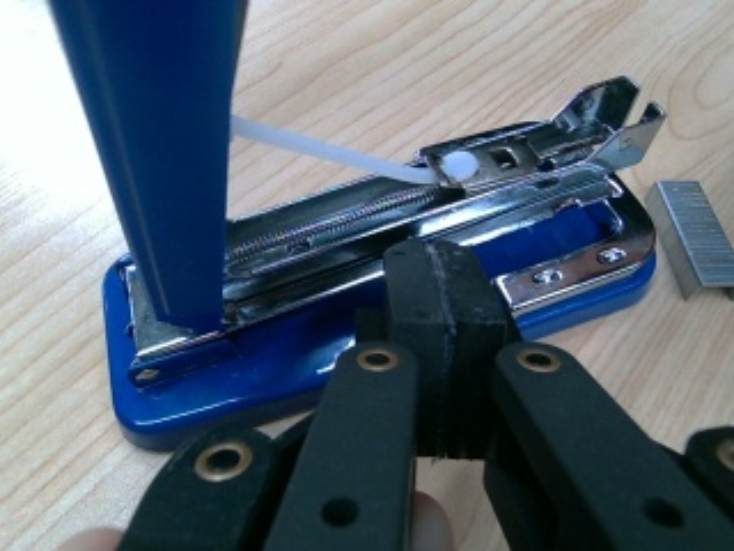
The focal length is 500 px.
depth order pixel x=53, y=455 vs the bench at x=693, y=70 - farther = bench at x=693, y=70
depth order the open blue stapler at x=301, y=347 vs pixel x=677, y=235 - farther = pixel x=677, y=235
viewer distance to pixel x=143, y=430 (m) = 0.100
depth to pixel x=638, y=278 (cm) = 11.8
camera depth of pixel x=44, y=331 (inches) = 4.9
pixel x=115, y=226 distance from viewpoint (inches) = 5.6
